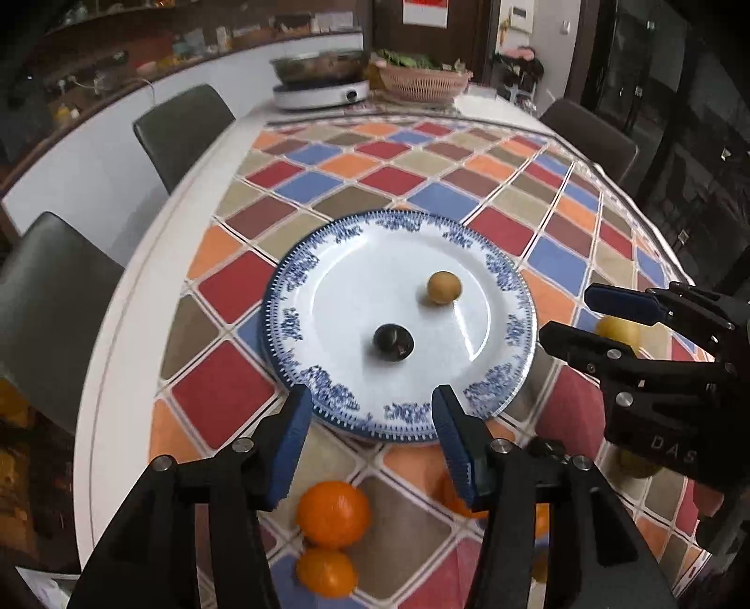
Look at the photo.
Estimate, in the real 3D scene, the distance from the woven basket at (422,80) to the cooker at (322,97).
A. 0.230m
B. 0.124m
A. 0.230m

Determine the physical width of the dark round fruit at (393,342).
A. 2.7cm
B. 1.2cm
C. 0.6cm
A. 2.7cm

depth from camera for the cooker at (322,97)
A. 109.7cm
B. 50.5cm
B. 50.5cm

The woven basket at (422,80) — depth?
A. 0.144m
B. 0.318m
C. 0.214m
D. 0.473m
D. 0.473m

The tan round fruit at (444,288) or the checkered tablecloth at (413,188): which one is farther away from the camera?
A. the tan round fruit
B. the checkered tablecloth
B. the checkered tablecloth

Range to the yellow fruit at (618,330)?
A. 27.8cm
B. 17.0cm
B. 17.0cm

